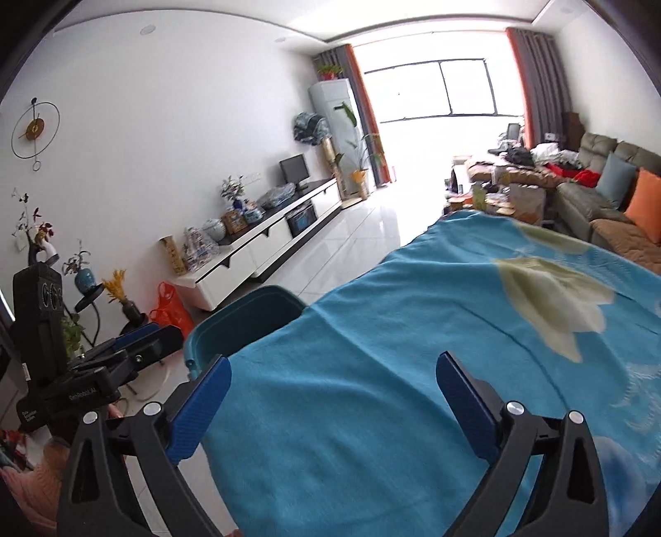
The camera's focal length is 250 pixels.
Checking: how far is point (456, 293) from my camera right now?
0.231 m
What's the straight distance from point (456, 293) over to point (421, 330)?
0.060 m
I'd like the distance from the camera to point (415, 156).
4.266 m
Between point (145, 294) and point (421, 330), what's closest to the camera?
point (421, 330)
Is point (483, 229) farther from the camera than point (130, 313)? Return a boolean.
false
